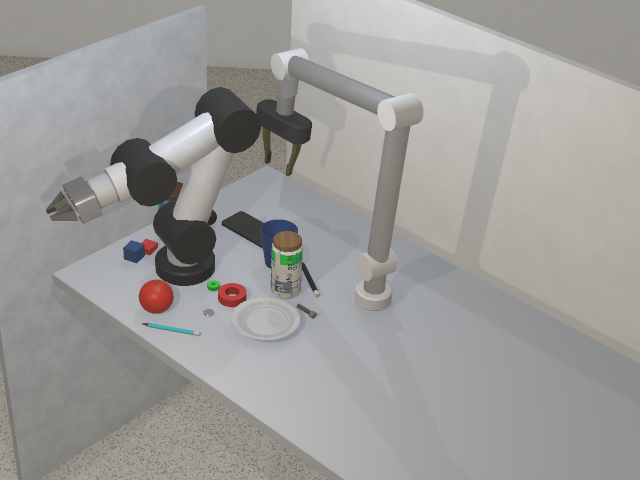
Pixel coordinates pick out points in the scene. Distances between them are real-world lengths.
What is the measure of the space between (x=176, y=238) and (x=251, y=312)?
22.5cm

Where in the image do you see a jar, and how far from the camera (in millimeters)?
(286, 264), 2420 millimeters

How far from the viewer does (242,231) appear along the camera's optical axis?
2.670 m

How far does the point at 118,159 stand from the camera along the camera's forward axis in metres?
2.324

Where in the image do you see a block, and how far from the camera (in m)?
[134, 251], 2.542 m

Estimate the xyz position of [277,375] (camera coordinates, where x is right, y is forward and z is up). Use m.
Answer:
(-0.085, 2.274, -0.271)

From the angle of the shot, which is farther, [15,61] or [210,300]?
[15,61]

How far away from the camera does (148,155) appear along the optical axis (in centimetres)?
229.9

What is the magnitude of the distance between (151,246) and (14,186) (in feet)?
1.182

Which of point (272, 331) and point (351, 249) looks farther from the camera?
point (351, 249)

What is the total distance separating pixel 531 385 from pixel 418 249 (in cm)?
50.0

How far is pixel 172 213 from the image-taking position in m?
2.469

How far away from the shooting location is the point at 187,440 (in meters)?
3.306

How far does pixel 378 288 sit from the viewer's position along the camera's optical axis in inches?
96.15

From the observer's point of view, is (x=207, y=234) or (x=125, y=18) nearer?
(x=207, y=234)

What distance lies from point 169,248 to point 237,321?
22.9 cm

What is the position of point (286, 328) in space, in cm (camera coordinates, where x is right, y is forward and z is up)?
(-7.0, 238.2, -18.5)

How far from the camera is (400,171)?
2261mm

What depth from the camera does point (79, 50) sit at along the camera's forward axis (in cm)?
263.4
